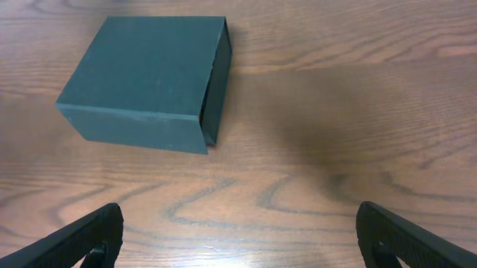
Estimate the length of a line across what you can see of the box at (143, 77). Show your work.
Real span ≈ 20.3 cm
Opposite edges: (135, 145), (151, 17)
Span in pixels = √((151 − 135)² + (145 − 17)²) = 129 px
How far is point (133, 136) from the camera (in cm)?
35.5
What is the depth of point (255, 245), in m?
0.323
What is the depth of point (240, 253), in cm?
32.1
